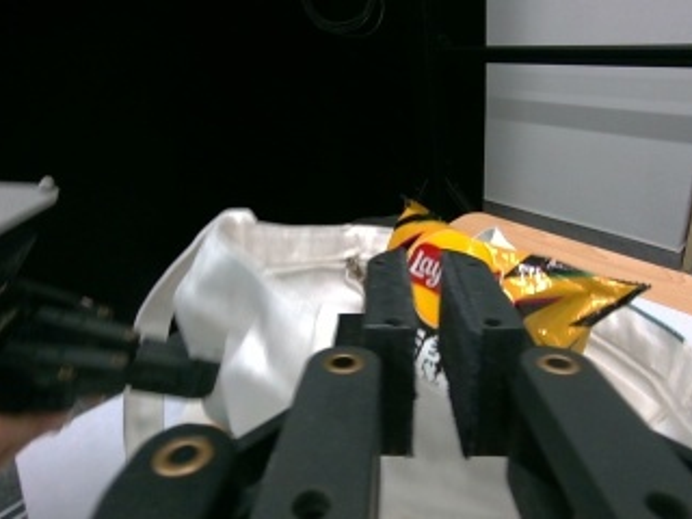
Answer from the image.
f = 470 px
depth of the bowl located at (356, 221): not in frame
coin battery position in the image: coin battery not visible
